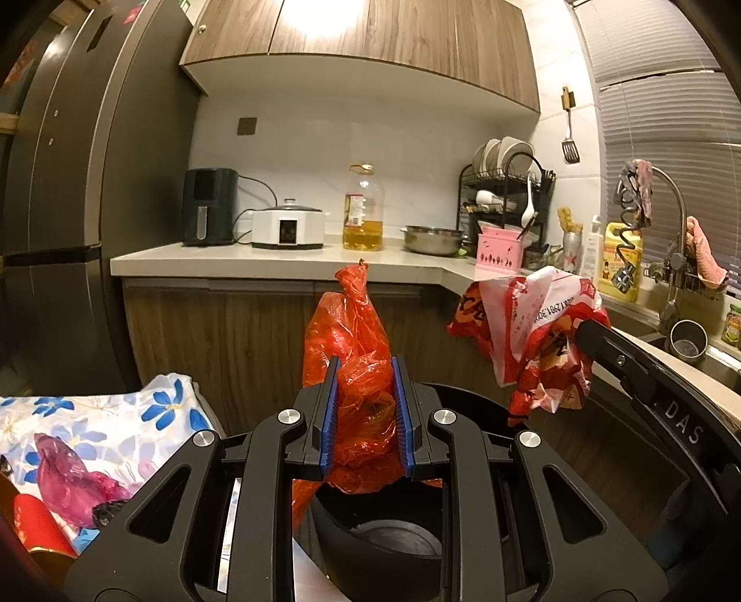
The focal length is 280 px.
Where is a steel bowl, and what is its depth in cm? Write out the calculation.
Position in the image: (433, 239)
Opposite edges: (404, 238), (460, 244)
Size in pixels = sqrt((460 - 404)^2 + (244 - 238)^2) = 56 px
True size ≈ 23.5 cm
Distance = focal length * true size / size in pixels = 280 * 23.5 / 56 = 117.5 cm
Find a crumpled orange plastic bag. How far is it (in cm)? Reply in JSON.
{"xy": [355, 342], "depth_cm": 12.9}
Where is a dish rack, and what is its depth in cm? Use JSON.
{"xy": [508, 184], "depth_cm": 95.3}
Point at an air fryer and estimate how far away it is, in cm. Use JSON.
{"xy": [209, 206], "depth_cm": 88.3}
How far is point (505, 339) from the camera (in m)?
0.127
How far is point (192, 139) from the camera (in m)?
0.984
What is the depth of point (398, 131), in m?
1.169
